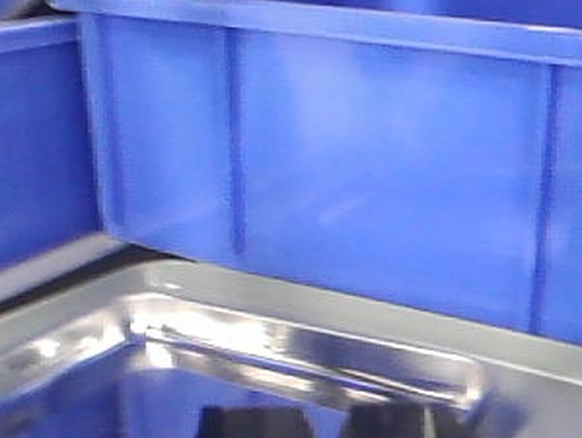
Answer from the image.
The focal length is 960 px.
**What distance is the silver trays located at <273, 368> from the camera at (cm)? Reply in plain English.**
In this image, the depth of the silver trays located at <273, 368> is roughly 52.6 cm.

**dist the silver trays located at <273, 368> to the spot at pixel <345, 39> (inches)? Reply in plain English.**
The distance of the silver trays located at <273, 368> from the spot at pixel <345, 39> is about 7.1 in.

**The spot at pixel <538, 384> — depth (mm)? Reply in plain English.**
Along the camera's viewing axis, the spot at pixel <538, 384> is 468 mm out.

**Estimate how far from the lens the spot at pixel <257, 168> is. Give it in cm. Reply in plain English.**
From the viewpoint of this photo, the spot at pixel <257, 168> is 57.1 cm away.

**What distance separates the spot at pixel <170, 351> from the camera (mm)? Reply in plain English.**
The spot at pixel <170, 351> lies at roughly 557 mm from the camera.

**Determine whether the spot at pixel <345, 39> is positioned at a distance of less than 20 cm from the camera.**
no

